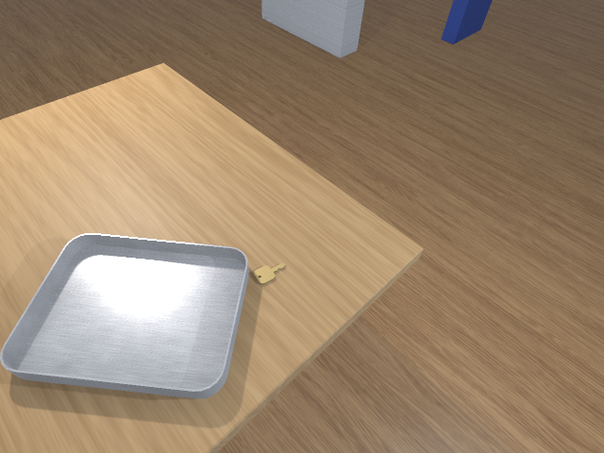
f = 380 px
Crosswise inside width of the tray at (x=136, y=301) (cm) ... 18.5
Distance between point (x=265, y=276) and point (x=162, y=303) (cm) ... 13.6
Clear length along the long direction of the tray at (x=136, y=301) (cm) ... 24.1
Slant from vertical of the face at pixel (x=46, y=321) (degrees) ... 90
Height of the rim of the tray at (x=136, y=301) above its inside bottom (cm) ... 2.4
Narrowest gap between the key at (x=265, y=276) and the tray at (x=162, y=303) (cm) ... 0.7
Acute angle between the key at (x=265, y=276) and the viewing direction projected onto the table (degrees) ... 54
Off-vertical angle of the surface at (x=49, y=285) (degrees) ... 1
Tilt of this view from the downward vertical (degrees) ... 40
